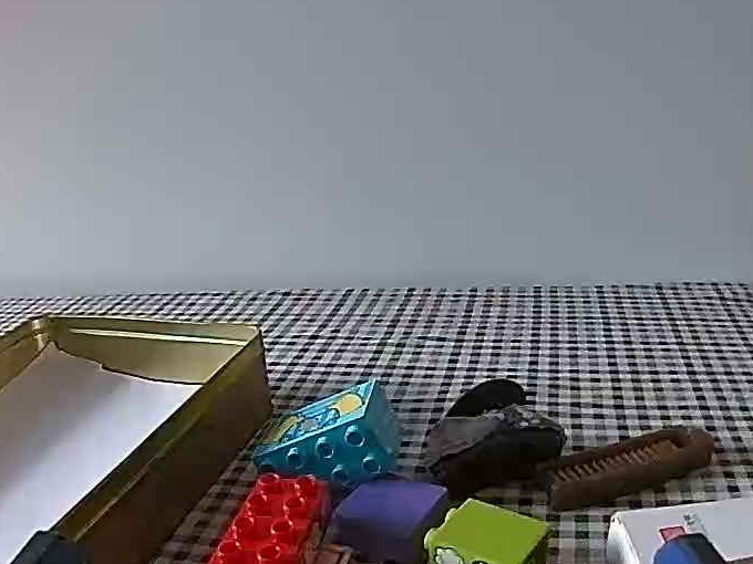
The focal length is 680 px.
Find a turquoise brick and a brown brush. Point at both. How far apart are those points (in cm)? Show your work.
Turquoise brick: pixel (330, 432), depth ≈ 30.2 cm
Brown brush: pixel (627, 466), depth ≈ 30.8 cm
Gap in the image plane ≈ 14.4 cm
Depth gap = 30.8 - 30.2 = 0.6 cm
Straight-line distance = √(gap in the image plane² + depth gap²) = √(14.4² + 0.6²) = 14.4 cm
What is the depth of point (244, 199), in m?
0.605
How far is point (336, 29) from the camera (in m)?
0.531
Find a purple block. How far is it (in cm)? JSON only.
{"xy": [389, 518], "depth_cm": 27.9}
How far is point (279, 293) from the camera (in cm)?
61.5
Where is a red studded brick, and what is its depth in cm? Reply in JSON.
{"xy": [269, 543], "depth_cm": 23.6}
